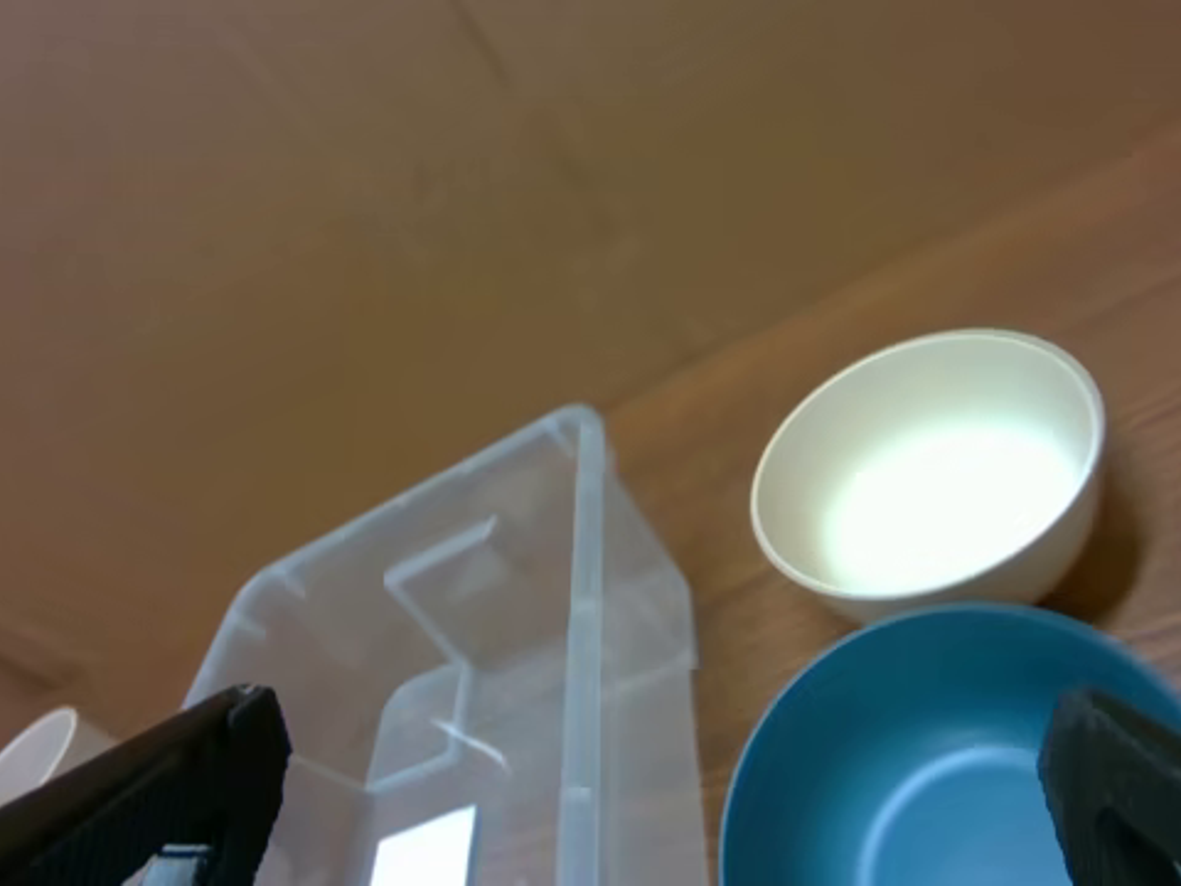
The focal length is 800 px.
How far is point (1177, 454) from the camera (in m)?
0.381
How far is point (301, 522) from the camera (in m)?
0.796
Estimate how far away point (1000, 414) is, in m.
0.425
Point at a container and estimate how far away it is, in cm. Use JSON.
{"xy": [466, 636], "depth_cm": 53.5}
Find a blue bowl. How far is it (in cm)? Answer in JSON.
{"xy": [886, 788], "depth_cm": 33.6}
